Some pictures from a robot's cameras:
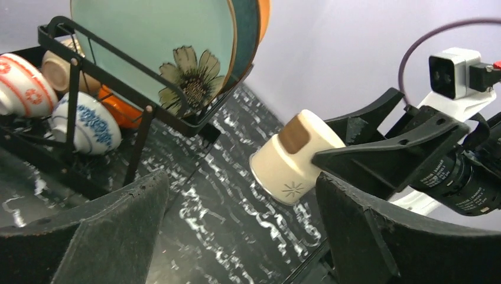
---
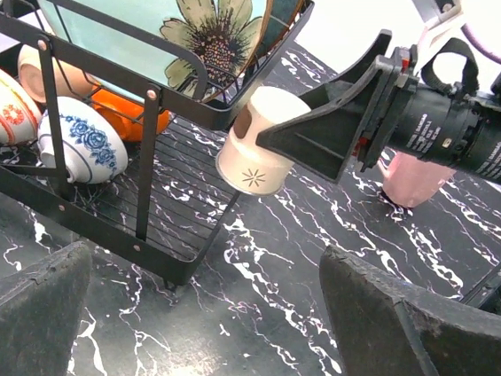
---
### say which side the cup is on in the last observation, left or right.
left

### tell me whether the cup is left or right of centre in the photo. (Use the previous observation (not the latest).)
left

